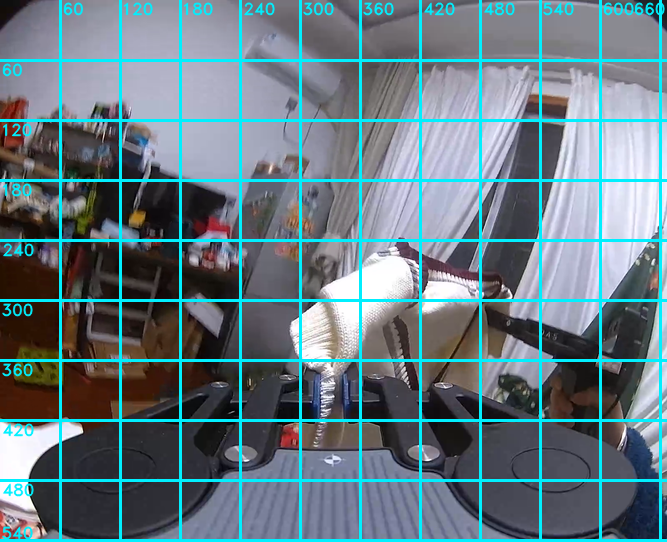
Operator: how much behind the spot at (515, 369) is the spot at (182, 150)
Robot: 0.55 meters.
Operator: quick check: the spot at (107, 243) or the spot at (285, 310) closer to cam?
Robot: The spot at (107, 243).
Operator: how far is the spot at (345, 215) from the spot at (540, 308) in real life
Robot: 1.26 meters.
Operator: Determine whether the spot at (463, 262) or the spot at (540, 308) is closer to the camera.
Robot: The spot at (540, 308).
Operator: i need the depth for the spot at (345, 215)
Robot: 1.92 meters.
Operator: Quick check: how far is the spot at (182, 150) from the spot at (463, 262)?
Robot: 1.89 meters.
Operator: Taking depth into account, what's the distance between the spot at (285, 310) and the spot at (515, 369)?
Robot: 1.45 meters.
